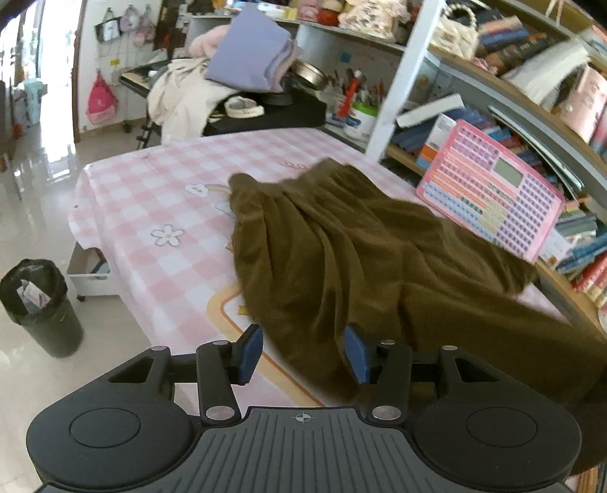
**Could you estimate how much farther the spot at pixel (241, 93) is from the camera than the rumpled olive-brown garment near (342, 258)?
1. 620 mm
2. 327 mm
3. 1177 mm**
2.

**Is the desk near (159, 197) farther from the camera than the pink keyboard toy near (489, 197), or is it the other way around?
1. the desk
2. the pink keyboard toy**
2.

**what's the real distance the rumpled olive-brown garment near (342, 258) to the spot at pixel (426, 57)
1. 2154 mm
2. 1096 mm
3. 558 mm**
3.

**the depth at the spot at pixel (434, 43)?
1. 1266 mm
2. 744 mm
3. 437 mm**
3.

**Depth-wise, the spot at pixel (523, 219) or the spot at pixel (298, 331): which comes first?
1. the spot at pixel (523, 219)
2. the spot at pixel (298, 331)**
2.

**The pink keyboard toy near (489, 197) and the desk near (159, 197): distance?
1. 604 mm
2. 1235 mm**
1.

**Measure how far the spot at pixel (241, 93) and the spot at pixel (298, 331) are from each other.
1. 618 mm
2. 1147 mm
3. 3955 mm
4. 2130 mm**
1.

